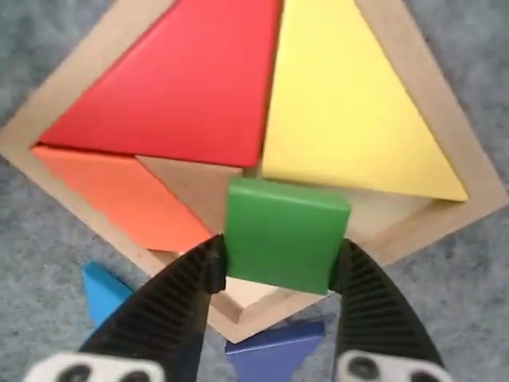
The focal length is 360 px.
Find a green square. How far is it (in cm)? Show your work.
Pixel: (286, 231)
Edges: (226, 224), (339, 246)
Size in pixels = sqrt((339 - 226)**2 + (246 - 224)**2) = 115 px
Actual size ~ 3.6 cm
Distance from the camera = focal length * actual size / size in pixels = 360 * 3.6 / 115 = 11.3 cm
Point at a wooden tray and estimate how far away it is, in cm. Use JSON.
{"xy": [471, 170], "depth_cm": 11.8}
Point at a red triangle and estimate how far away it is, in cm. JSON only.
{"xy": [184, 88], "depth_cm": 10.6}
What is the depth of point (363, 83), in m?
0.106
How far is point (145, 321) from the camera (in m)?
0.087
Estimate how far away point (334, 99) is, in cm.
10.8
